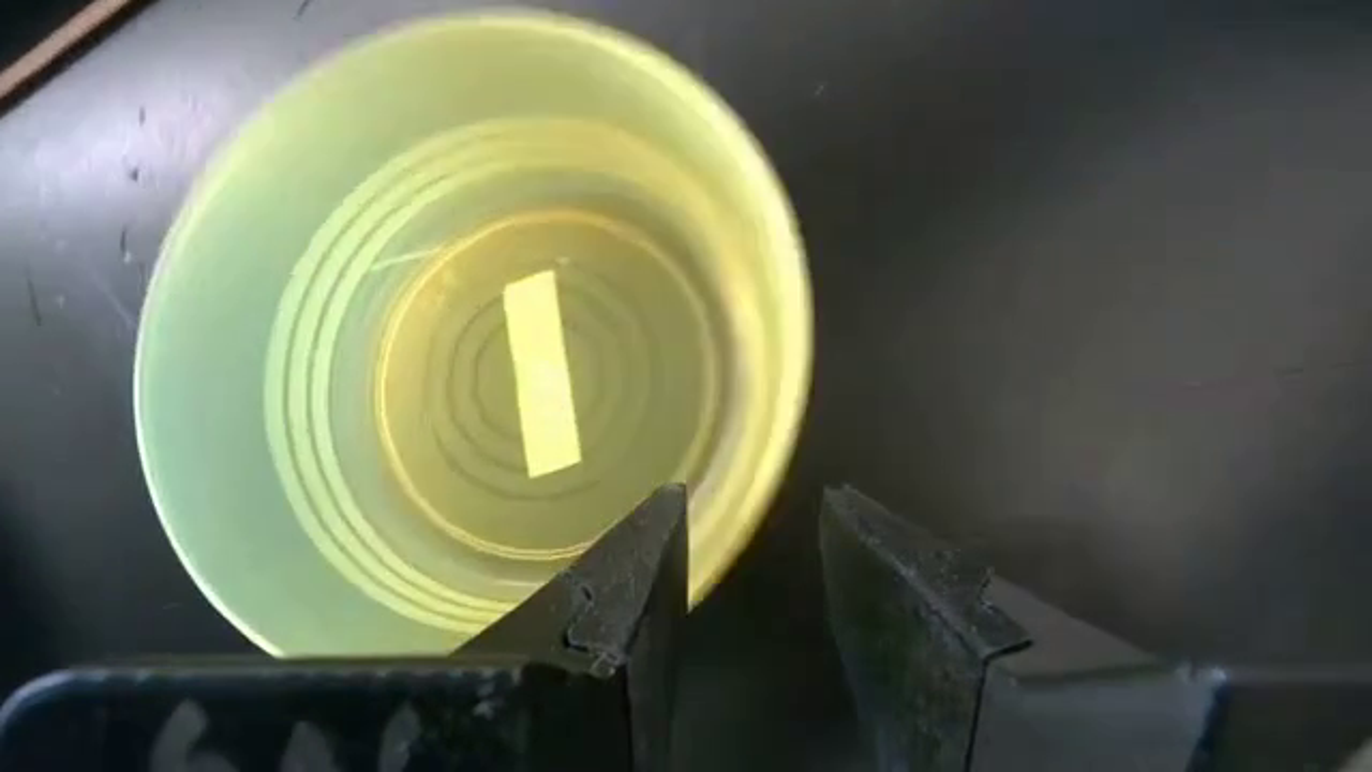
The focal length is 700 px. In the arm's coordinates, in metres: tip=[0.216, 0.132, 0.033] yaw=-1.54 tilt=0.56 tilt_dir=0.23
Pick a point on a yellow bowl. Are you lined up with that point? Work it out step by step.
Yellow bowl: pixel (464, 342)
Where the gripper would land: (764, 520)
Error right in the image ≈ -0.066 m
Error up in the image ≈ 0.040 m
Image right, in the arm's axes = (cos(yaw), sin(yaw)) = (cos(-1.54), sin(-1.54)) = (0.031, -1.000)
Image up, in the arm's axes = (-sin(yaw), cos(yaw)) = (1.000, 0.031)
Move = error right * image right + error up * image up = -0.066 * (0.031, -1.000) + 0.040 * (1.000, 0.031) = (0.038, 0.067) m
New position = tip + move = (0.216, 0.132) + (0.038, 0.067) = (0.254, 0.199) m
Length of the move = sqrt(0.038^2 + 0.067^2) = 0.077 m
Lined up (within 0.02 m)? 0.077 >= 0.02, so no
